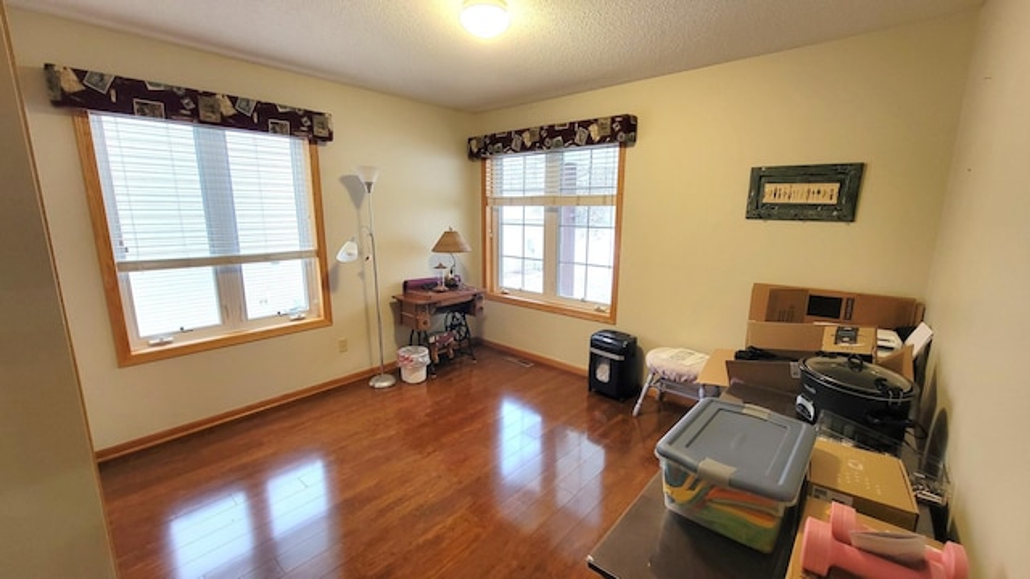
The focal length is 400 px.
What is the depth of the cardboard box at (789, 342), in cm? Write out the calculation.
Edges: (745, 338), (822, 341)
Real span ≈ 37.2 cm
Span in the image = sqrt((822 - 745)^2 + (341 - 338)^2) = 77 px
Depth = focal length * real span / span in the image = 400 * 37.2 / 77 = 193.2 cm
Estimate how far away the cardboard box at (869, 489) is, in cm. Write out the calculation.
Edges: (809, 466), (918, 505)
Real span ≈ 26.2 cm
Span in the image = sqrt((918 - 809)^2 + (505 - 466)^2) = 116 px
Depth = focal length * real span / span in the image = 400 * 26.2 / 116 = 90.3 cm
